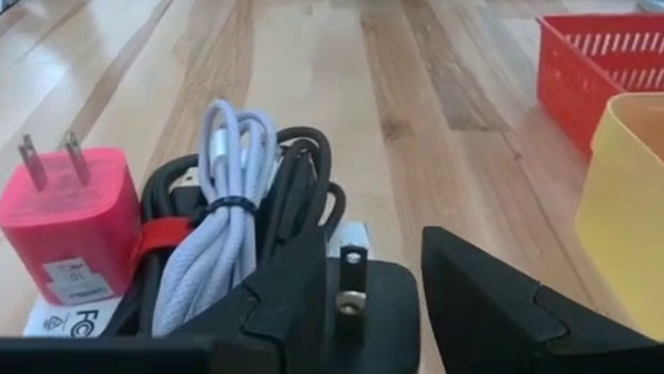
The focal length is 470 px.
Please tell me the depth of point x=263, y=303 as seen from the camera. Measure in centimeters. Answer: 6.9 centimeters
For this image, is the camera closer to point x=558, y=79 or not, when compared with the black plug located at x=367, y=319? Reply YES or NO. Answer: NO
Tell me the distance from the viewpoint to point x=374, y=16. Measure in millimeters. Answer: 428 millimeters
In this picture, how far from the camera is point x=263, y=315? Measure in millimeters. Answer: 65 millimeters
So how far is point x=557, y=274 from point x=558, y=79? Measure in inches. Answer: 5.2 inches
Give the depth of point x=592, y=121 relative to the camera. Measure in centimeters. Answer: 25.9 centimeters
